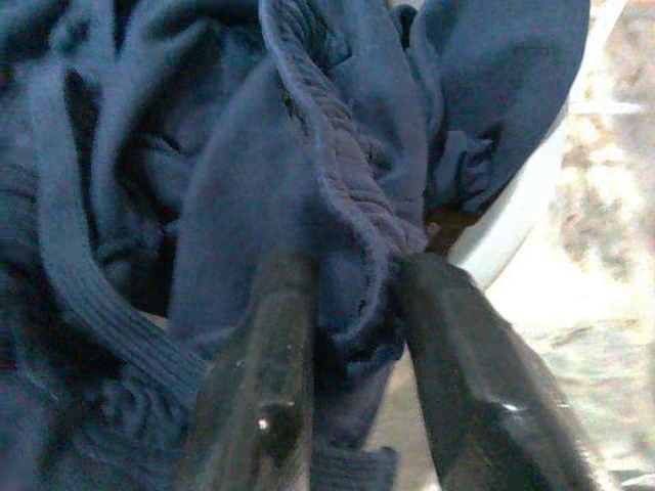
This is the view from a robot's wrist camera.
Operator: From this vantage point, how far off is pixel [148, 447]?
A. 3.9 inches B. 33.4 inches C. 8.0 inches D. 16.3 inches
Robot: A
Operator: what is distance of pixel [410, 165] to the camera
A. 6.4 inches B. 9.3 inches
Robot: A
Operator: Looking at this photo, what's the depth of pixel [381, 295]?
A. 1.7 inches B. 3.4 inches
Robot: B
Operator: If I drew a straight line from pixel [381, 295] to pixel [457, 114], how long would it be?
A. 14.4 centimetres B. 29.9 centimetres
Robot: A
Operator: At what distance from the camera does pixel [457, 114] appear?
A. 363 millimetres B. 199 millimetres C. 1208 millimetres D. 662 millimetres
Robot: B
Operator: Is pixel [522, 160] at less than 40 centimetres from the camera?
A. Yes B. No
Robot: A
